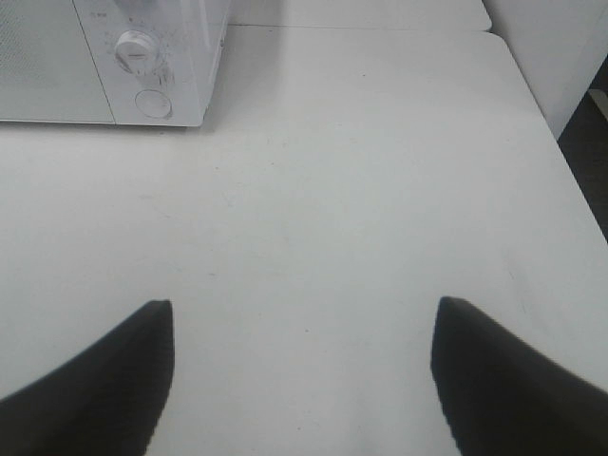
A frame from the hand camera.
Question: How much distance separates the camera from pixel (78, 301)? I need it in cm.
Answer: I'd say 39.4 centimetres.

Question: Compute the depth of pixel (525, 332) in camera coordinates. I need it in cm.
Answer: Its depth is about 38.6 centimetres.

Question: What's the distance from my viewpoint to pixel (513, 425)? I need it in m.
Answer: Estimated at 0.083 metres.

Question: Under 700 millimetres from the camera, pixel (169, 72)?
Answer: yes

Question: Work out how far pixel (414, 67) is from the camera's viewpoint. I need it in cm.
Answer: It's about 63.1 centimetres away.

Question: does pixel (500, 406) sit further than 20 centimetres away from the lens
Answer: no

